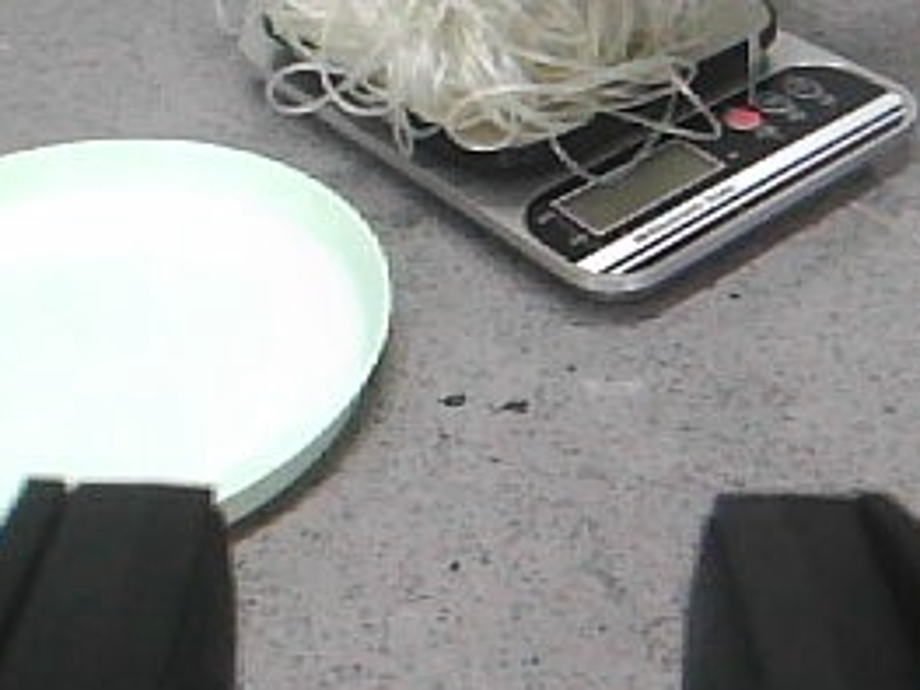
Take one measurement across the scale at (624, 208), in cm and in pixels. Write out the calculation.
True size ≈ 15.6 cm
Edges: (452, 210), (906, 91)
Size in the image = √((906 − 452)² + (210 − 91)²) = 469 px
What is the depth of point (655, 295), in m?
0.51
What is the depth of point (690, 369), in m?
0.48
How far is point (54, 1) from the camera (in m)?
0.69
